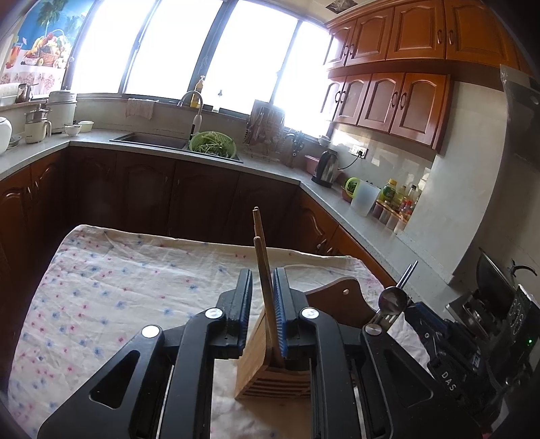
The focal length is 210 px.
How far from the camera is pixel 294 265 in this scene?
1.602ft

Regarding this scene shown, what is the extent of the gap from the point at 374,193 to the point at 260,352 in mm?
1005

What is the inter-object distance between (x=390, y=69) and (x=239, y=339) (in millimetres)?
1399

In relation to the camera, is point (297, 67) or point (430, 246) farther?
point (297, 67)

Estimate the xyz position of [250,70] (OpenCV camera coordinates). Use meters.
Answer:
(-0.074, -1.294, 1.439)

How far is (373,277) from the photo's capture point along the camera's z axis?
545 mm

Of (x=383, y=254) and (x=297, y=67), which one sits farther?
(x=297, y=67)

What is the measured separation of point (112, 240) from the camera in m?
0.354

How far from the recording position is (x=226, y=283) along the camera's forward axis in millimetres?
380

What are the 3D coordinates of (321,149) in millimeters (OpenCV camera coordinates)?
(567, -654, 1765)

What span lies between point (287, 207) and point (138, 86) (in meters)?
1.611

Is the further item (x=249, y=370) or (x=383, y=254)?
(x=383, y=254)

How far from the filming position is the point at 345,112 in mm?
1266

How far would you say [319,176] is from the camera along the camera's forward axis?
4.235 ft

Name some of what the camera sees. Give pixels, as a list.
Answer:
- chopstick [265,287]

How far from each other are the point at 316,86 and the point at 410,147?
1.147 meters

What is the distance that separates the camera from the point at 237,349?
0.068 metres

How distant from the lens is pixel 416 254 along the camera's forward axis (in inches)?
28.53
